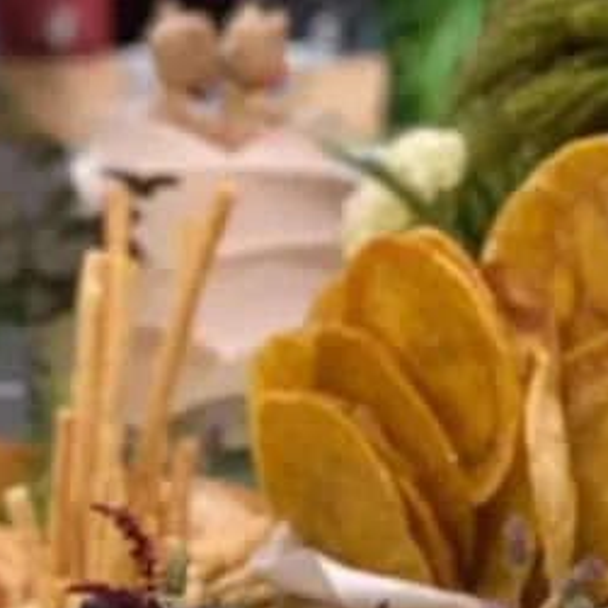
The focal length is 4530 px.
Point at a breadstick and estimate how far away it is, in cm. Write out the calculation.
Pixel: (180, 333)
Opposite edges: (139, 485), (221, 185)
Span in pixels = √((221 − 139)² + (485 − 185)²) = 311 px
Real span ≈ 15.9 cm
Depth = focal length × real span ÷ span in pixels = 4530 × 15.9 ÷ 311 = 231.6 cm
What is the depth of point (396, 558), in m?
2.153
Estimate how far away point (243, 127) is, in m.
2.818
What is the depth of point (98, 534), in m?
2.232
